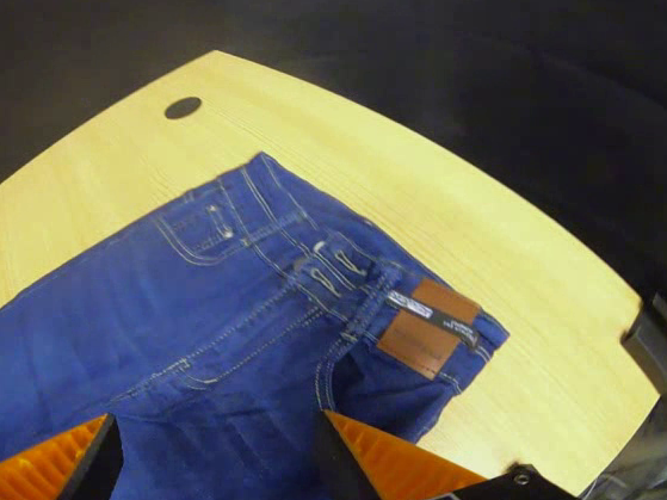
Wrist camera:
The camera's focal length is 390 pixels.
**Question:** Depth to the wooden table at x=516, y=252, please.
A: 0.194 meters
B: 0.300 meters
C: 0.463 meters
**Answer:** B

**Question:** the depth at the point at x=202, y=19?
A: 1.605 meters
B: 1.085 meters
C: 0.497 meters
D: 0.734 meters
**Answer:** C

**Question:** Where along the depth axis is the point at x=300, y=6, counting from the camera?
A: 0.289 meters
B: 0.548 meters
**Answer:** B

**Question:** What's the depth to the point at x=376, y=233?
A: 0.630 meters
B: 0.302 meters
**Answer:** B

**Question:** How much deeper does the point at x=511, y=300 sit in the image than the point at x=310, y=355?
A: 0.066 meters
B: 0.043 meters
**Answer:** B

